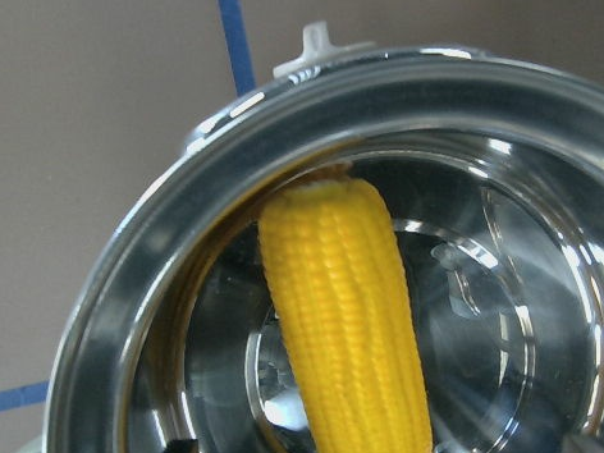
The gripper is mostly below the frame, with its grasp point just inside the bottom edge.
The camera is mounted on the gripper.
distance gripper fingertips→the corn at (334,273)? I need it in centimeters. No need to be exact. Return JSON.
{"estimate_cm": 7}
